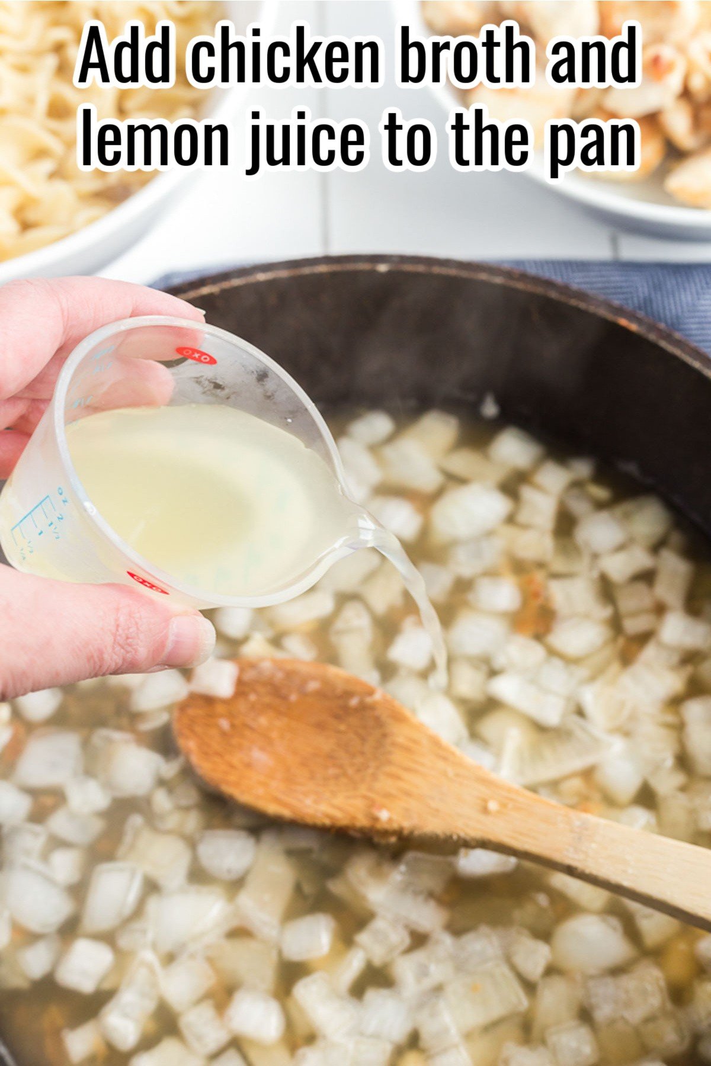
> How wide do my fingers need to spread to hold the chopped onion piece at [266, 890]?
0.010 m
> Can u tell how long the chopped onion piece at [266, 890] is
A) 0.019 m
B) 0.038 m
A)
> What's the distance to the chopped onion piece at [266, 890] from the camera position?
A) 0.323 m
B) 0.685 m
A)
